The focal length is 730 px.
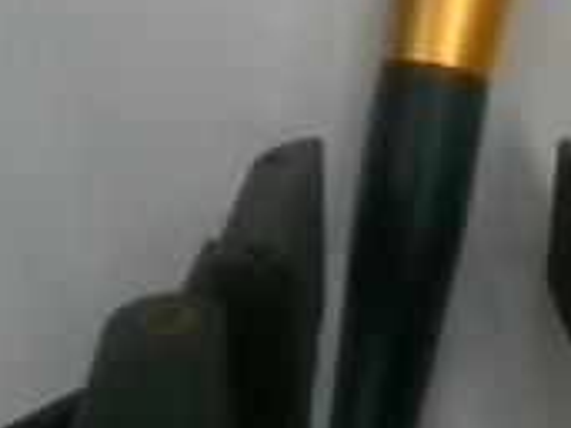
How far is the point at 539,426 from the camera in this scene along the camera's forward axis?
12.4cm

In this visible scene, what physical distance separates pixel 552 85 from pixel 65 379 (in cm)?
10.0

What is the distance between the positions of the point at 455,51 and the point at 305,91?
0.029 m

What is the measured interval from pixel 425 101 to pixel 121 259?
61 mm

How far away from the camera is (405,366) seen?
11.3 centimetres

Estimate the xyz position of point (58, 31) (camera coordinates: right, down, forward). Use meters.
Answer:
(-0.039, -0.032, 0.130)

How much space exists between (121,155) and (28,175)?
1.7 cm

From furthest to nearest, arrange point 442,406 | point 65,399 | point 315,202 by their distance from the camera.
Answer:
point 442,406
point 315,202
point 65,399

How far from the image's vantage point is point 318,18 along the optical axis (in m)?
0.123

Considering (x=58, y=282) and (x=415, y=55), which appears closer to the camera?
(x=415, y=55)

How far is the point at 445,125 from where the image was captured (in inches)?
4.19

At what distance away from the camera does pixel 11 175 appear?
0.440ft

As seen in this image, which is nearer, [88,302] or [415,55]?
[415,55]

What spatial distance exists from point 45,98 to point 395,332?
0.240 ft

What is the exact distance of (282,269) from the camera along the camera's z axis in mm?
72

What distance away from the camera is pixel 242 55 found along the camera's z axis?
125 mm

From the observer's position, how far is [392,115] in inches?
4.25

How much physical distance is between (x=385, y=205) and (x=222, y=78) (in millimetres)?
38

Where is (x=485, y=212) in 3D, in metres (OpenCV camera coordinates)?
(0.034, 0.000, 0.121)

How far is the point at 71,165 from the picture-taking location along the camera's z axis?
0.132 metres

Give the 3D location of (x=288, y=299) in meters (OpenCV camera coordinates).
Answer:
(0.001, 0.008, 0.073)

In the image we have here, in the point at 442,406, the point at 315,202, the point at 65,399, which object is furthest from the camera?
the point at 442,406

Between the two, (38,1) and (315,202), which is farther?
(38,1)
